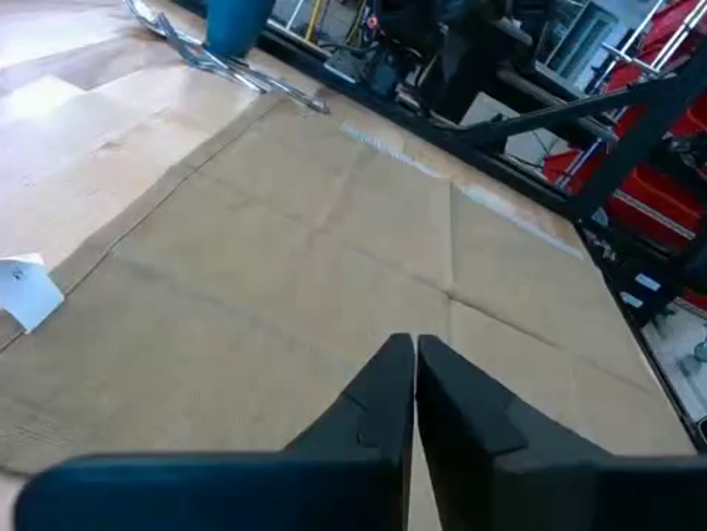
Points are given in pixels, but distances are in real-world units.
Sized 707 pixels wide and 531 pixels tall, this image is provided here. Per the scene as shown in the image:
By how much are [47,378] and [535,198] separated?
2.218ft

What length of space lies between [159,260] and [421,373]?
0.655 ft

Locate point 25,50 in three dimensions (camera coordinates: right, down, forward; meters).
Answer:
(-0.236, -0.154, 0.350)

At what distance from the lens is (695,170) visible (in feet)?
2.255

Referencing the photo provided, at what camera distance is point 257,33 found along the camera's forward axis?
61.2 cm

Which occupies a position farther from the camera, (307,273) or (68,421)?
(307,273)

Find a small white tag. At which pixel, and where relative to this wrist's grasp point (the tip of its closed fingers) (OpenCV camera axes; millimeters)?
(22, 285), offset (-154, -12, 96)

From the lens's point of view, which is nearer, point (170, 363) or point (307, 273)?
point (170, 363)

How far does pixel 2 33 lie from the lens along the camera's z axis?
1.161 ft

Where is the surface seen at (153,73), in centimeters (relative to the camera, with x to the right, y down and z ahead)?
(-17.3, -16.7, 41.9)

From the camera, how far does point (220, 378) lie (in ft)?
0.708

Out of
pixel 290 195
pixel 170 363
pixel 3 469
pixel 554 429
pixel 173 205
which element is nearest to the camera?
pixel 554 429

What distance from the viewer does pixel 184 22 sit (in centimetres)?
60.3

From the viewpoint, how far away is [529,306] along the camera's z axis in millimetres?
418

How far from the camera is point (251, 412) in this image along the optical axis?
8.27 inches

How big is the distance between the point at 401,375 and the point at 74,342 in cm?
16.9

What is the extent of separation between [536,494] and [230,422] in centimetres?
17.6

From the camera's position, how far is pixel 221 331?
0.236 meters
